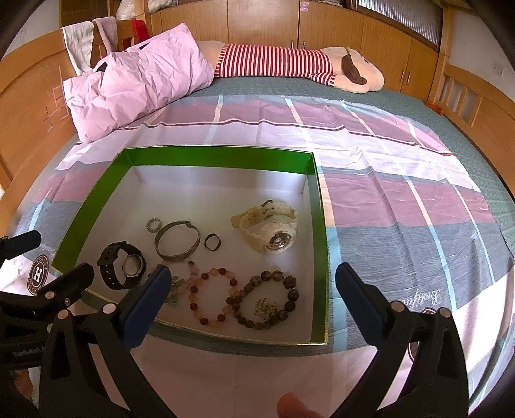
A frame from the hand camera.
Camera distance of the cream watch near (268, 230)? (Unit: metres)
roughly 0.194 m
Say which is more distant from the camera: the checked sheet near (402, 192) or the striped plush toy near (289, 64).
the striped plush toy
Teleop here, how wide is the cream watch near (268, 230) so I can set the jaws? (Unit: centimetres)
roughly 5.8 cm
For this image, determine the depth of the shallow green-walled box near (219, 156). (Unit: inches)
roughly 9.5 in
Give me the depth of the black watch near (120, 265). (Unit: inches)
roughly 8.0 in
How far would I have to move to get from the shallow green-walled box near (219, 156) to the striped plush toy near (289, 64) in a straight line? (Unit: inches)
roughly 29.8 in
